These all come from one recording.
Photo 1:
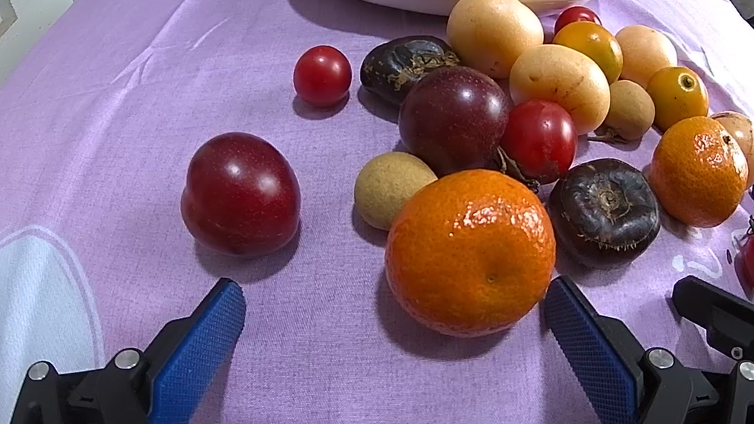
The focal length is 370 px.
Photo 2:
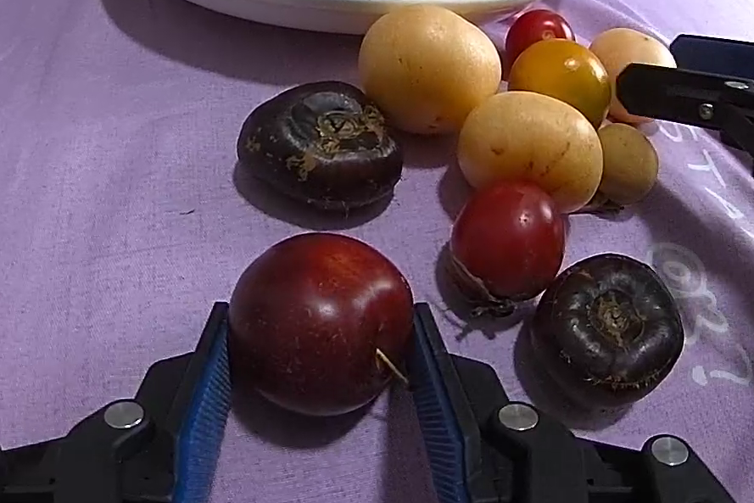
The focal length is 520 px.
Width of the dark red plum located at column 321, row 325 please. ~0.038 metres
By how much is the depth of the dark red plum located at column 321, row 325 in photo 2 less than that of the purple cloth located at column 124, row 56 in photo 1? 0.115 metres
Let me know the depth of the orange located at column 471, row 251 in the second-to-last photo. ~0.084 metres
